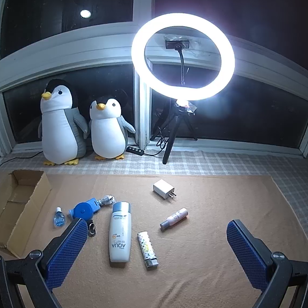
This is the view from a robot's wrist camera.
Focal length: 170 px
depth from camera for the tan mat at <196, 293>
I need it in meters. Roughly is fine. Answer: 0.21m
Depth of the AQUA tube at <120, 232> from the viewer? I need it in meters. Roughly is fine. Answer: 0.30m
What's the distance to point <104, 93> from the camera position? I need it in meters. Roughly is fine. Answer: 0.56m
distance from camera to point <22, 217>? I need it in meters. Roughly is fine. Answer: 0.27m
